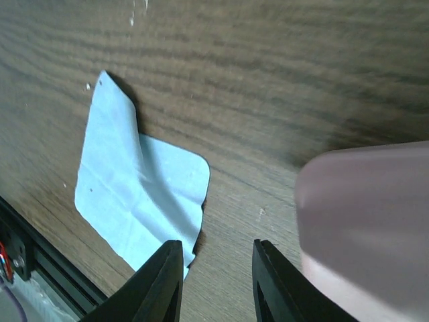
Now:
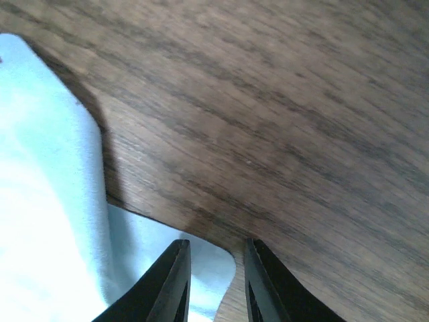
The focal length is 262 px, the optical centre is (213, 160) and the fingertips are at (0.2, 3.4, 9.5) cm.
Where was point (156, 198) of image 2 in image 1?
[159, 129]
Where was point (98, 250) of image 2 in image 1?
[135, 158]
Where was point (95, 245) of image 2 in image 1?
[136, 154]
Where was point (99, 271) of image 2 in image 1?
[136, 168]
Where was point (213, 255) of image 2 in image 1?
[190, 158]
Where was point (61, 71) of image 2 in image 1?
[117, 80]
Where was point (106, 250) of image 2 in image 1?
[139, 158]
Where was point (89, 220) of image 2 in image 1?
[132, 143]
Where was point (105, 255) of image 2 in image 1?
[139, 161]
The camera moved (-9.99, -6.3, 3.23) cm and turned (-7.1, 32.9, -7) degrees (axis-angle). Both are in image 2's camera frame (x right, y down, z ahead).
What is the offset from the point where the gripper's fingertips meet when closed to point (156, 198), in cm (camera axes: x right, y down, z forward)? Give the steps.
In image 1: (159, 129)
Lens distortion: small
With the camera's turn undone = (159, 129) rotated by (7.1, -32.9, 7) degrees = (-41, 55)
Parallax in x = -41 - 156 = -197 px
Pixels from centre = -41 - 213 = -254 px
Depth = (focal length · move right - pixels from centre · move ahead) / parallax = (262 · (-9.99) - (-254) · 3.23) / (-197) = (-2617.38 - (-820.42)) / (-197) = -1796.96 / (-197) = 9.1 cm
Right of the camera = (x - centre x) · depth / focal length = (156 - 213) · 9.1 / 262 = -2.0 cm
Down from the camera = (y - centre y) · depth / focal length = (198 - 160) · 9.1 / 262 = 1.3 cm
From the fingertips = (right, down, depth) - fingertips = (-2.0, 1.3, 9.1) - (0.2, 3.4, 9.5) = (-2.2, -2.1, -0.4) cm
Between the fingers? no
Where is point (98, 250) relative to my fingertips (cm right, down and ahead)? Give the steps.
In image 1: (135, 158)
Lens distortion: small
With the camera's turn undone = (135, 158) rotated by (7.1, -32.9, 7) degrees = (-92, 89)
Parallax in x = -92 - 98 = -190 px
Pixels from centre = -92 - 213 = -305 px
Depth = (focal length · move right - pixels from centre · move ahead) / parallax = (262 · (-9.99) - (-305) · 3.23) / (-190) = (-2617.38 - (-985.15)) / (-190) = -1632.23 / (-190) = 8.6 cm
Right of the camera = (x - centre x) · depth / focal length = (98 - 213) · 8.6 / 262 = -3.8 cm
Down from the camera = (y - centre y) · depth / focal length = (250 - 160) · 8.6 / 262 = 3.0 cm
From the fingertips = (right, down, depth) - fingertips = (-3.8, 3.0, 8.6) - (0.2, 3.4, 9.5) = (-4.0, -0.4, -0.9) cm
Between the fingers? maybe
